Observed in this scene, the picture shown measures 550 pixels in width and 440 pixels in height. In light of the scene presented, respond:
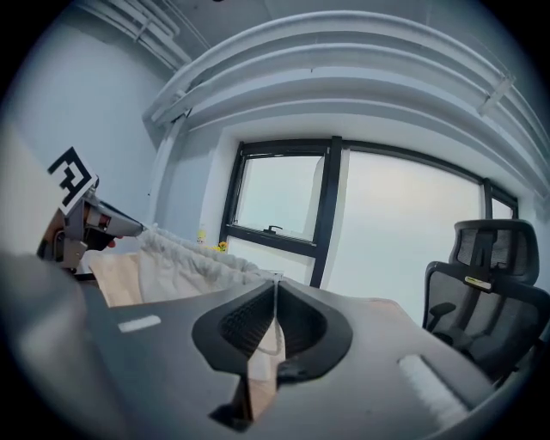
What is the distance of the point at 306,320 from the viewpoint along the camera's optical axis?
0.220ft

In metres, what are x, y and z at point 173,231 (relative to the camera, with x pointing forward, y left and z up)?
(1.129, 1.073, -0.149)

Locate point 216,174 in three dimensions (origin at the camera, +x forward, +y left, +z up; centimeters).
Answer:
(103.5, 52.6, 36.8)

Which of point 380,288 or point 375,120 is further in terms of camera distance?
point 380,288

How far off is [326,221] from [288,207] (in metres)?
0.347

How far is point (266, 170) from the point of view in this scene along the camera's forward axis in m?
1.166

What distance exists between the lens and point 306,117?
747 millimetres

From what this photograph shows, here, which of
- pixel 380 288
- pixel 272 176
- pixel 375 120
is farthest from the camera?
pixel 272 176

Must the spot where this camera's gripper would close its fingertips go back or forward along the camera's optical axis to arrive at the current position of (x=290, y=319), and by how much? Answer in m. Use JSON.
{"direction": "back", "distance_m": 0.025}

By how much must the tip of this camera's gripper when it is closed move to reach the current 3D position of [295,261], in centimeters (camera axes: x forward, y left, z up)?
(89.1, -15.3, -30.2)

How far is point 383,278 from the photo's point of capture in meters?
0.745

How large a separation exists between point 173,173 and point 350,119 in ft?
5.951

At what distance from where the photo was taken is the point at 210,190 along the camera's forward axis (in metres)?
1.006

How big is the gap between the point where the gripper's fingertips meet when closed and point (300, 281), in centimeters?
100.4

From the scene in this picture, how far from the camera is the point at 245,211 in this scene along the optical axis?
123.9cm

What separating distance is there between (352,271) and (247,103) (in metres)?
1.650

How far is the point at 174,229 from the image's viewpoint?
1122mm

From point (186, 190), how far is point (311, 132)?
1.220m

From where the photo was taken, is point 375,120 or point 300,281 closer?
point 375,120

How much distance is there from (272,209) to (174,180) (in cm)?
119.8

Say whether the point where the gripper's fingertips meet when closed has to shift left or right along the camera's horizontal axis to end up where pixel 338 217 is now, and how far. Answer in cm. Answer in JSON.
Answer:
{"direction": "right", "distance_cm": 46.2}

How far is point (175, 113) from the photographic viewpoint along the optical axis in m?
0.924

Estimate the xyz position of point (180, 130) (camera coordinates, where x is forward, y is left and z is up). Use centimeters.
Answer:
(119.2, 117.4, 106.7)

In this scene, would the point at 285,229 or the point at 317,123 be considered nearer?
the point at 317,123

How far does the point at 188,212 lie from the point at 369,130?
62.46 inches

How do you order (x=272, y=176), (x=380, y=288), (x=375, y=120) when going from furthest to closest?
(x=272, y=176), (x=380, y=288), (x=375, y=120)

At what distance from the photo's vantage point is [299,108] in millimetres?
743
